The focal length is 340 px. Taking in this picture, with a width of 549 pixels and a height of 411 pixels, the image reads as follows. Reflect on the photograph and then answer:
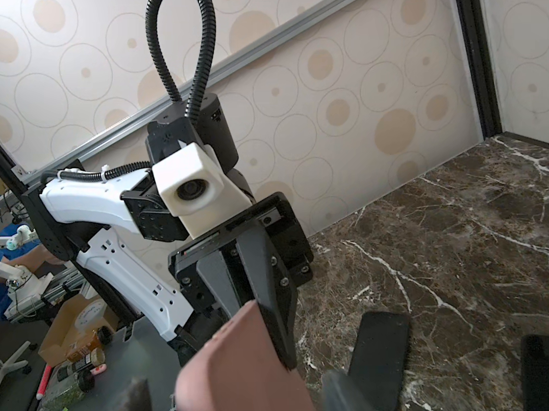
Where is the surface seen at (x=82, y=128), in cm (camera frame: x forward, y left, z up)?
(69.4, 41.6, 15.6)

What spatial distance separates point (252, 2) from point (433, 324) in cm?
63.8

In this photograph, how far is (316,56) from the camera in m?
0.758

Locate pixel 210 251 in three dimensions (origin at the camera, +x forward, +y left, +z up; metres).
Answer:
(0.234, 0.045, -0.030)

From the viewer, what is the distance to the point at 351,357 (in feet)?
1.839

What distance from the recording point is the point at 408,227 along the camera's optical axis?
2.423 ft

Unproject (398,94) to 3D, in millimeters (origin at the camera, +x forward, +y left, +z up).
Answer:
(837, -286, 246)

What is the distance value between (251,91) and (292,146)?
0.156 meters

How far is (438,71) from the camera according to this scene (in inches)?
33.01

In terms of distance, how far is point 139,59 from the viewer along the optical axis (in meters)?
0.673

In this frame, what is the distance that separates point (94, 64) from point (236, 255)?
62.0 centimetres

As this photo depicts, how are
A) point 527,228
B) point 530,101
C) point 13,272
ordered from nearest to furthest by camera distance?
point 527,228 < point 530,101 < point 13,272

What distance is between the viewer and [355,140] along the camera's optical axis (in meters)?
0.856

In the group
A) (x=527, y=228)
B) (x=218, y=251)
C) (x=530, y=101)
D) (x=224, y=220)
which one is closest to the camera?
(x=218, y=251)

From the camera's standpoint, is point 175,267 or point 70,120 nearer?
point 175,267

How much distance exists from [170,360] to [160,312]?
0.243 meters

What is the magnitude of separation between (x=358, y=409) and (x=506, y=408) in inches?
18.41

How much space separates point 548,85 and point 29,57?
1023mm

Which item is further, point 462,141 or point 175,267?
point 462,141

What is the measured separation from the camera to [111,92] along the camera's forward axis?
0.684m

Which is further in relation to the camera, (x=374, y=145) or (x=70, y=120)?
(x=374, y=145)

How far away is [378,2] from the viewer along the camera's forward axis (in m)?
0.748

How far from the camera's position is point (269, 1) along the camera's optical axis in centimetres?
69.4
